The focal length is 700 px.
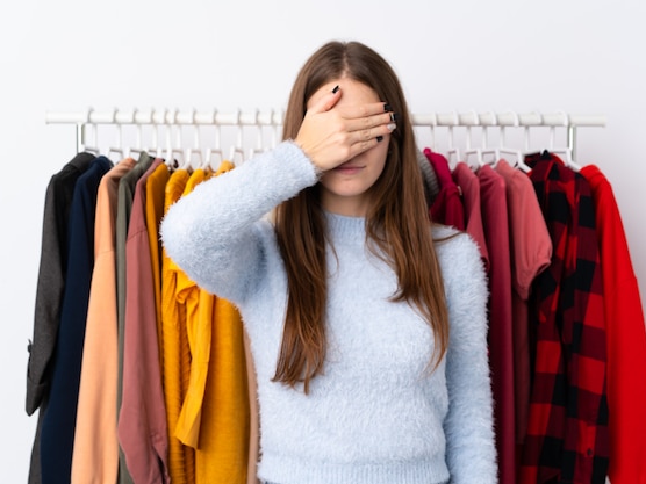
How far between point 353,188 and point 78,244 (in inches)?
27.1

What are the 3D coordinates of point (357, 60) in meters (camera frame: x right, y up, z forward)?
(0.06, 0.33, 1.25)

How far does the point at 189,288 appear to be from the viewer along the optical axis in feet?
5.11

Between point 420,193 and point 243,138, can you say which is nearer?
point 420,193

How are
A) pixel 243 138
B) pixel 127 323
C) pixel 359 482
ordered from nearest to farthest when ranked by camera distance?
pixel 359 482 → pixel 127 323 → pixel 243 138

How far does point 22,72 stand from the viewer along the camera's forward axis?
91.0 inches

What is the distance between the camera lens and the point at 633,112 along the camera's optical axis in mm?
2340

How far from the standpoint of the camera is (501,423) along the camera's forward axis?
1574mm

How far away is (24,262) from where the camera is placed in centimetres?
235

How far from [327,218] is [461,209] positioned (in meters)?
0.40

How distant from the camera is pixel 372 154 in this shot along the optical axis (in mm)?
1240

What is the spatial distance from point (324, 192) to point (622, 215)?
1455mm

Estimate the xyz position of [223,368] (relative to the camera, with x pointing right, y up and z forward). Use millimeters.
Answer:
(-220, -280, 1546)

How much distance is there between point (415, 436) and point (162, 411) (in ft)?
2.05

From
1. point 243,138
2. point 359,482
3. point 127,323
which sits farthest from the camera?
point 243,138

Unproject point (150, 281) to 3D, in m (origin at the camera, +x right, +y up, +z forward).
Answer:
(-0.39, -0.09, 1.57)

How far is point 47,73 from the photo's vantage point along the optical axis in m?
2.30

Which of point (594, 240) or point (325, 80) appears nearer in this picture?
point (325, 80)

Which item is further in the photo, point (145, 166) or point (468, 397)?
point (145, 166)

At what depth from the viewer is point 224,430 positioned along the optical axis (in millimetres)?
1547

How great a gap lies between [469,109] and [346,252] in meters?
1.14

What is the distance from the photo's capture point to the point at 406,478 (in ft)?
3.96

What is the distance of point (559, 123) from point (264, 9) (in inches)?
40.6
